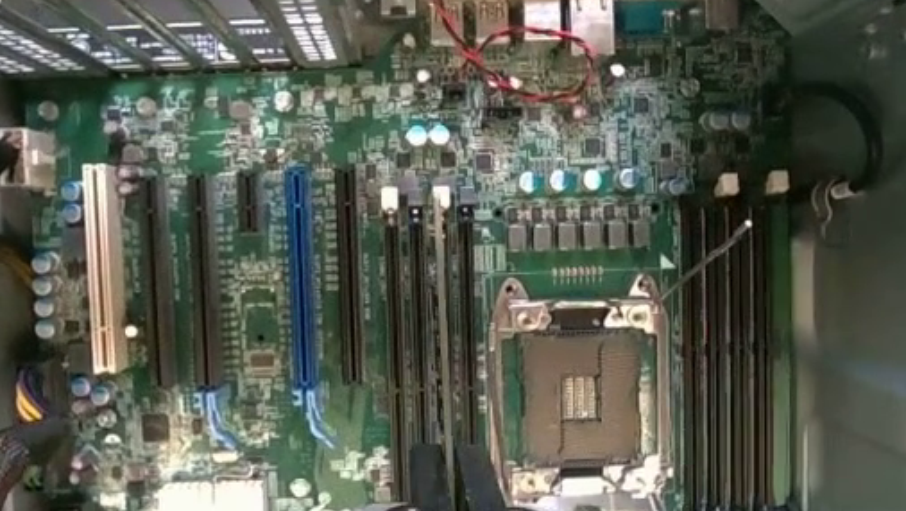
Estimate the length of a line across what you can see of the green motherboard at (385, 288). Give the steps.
True size ≈ 31.6 cm
Opposite edges: (42, 320), (786, 251)
Apparent size = √((786 − 42)² + (320 − 251)²) = 747 px
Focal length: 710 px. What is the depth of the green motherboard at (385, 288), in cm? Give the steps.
Depth = focal length × true size / apparent size = 710 × 31.6 / 747 = 30.0 cm
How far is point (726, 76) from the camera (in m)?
0.295
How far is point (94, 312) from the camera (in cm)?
28.8
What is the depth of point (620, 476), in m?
0.300
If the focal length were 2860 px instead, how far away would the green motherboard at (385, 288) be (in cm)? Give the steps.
Depth = focal length × true size / apparent size = 2860 × 31.6 / 747 = 121.0 cm
